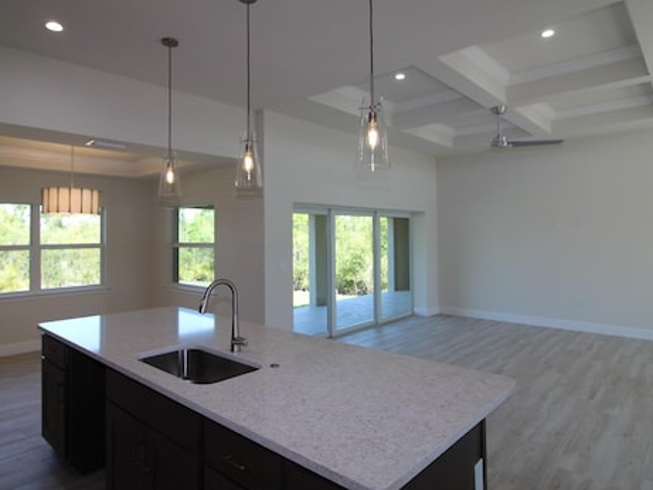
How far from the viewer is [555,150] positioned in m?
6.60

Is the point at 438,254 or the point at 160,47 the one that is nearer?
the point at 160,47

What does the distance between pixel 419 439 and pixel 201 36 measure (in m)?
3.00

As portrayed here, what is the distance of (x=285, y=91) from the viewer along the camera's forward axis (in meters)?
4.12

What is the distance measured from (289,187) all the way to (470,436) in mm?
3839

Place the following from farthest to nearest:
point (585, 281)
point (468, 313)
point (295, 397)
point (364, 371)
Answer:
point (468, 313) → point (585, 281) → point (364, 371) → point (295, 397)

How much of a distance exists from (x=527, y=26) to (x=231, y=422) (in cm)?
321

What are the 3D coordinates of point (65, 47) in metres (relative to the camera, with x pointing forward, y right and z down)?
(3.07, -2.04, -1.54)

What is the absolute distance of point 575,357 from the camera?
5139 millimetres

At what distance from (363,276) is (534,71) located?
11.9ft

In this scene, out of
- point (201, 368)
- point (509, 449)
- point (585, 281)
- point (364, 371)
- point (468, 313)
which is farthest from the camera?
point (468, 313)

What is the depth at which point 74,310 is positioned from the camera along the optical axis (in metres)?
5.88

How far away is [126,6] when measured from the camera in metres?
2.56

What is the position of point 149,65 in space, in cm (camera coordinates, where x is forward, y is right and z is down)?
(347, -155, -156)

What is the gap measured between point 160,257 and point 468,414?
6011 millimetres

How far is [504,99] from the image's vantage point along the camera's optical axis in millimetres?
4531

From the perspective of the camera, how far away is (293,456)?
1.20 metres

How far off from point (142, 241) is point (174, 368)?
4.89m

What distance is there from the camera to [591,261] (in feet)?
20.9

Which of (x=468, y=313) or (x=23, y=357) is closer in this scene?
(x=23, y=357)

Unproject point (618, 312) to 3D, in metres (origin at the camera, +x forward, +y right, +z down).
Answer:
(6.21, 4.26, 0.98)

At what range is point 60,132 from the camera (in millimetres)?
3353

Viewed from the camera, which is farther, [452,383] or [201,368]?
[201,368]
